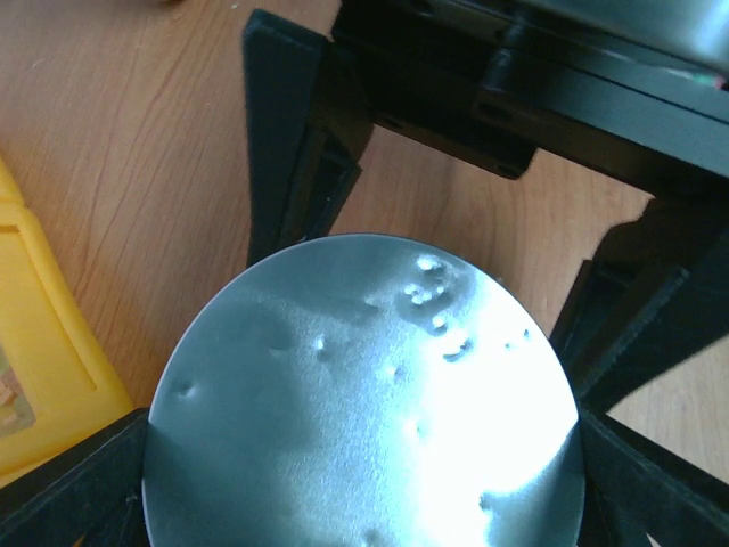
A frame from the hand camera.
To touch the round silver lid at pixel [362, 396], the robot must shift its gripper 0.0 cm left, 1.4 cm up and 0.4 cm back.
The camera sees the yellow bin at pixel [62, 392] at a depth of 15.7 cm.
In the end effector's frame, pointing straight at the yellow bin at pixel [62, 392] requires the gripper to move down.
